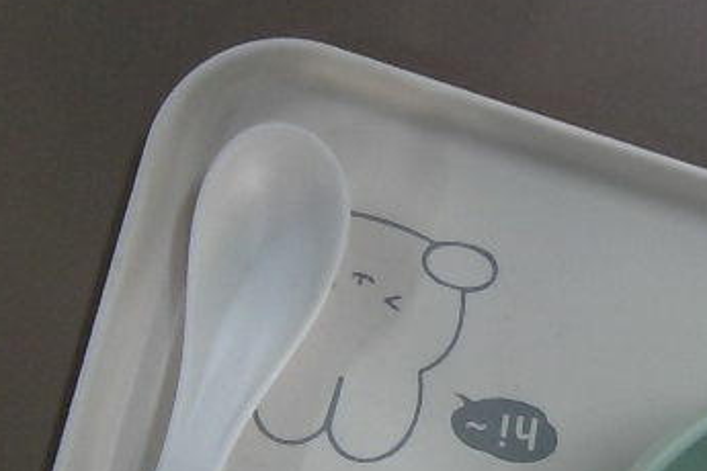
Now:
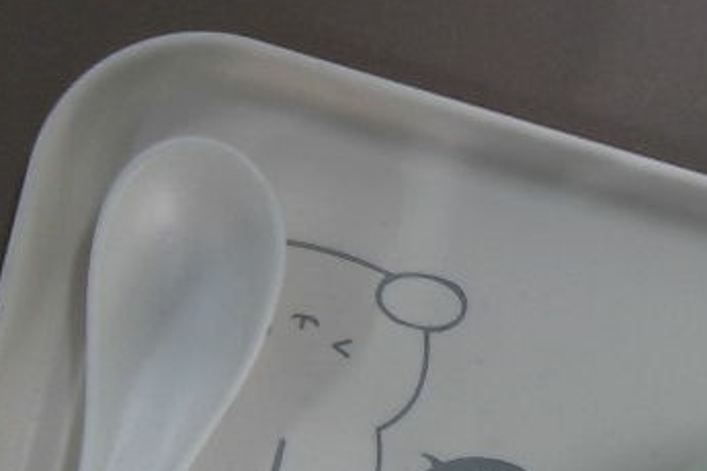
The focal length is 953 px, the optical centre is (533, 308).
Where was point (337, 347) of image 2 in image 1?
[388, 301]
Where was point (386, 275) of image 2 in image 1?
[430, 243]
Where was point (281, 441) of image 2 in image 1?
[340, 378]
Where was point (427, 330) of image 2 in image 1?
[463, 290]
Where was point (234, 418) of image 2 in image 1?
[302, 358]
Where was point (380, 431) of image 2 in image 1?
[421, 372]
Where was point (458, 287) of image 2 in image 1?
[490, 255]
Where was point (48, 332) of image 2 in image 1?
[153, 281]
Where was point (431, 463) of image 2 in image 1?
[463, 402]
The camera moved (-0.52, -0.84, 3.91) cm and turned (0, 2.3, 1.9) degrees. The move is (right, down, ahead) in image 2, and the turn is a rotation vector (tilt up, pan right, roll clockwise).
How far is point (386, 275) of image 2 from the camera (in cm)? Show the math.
In image 1: (430, 243)
Lens distortion: small
Corrected for the turn = (430, 243) rotated by (0, -2.3, -1.9) degrees = (389, 247)
Shift in y = 247 - 275 = -28 px
Pixels from centre = 247 - 308 = -61 px
Depth = (focal length · move down - pixels from centre · move ahead) / shift = (953 · (-0.84) - (-61) · 3.91) / (-28) = (-800.52 - (-238.51)) / (-28) = -562.01 / (-28) = 20.1 cm
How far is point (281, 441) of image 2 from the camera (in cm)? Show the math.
In image 1: (340, 378)
Lens distortion: small
Corrected for the turn = (340, 378) rotated by (0, -2.3, -1.9) degrees = (302, 386)
Shift in y = 386 - 441 = -55 px
Pixels from centre = 386 - 308 = 78 px
Depth = (focal length · move down - pixels from centre · move ahead) / shift = (953 · (-0.84) - 78 · 3.91) / (-55) = (-800.52 - 304.98) / (-55) = -1105.5 / (-55) = 20.1 cm
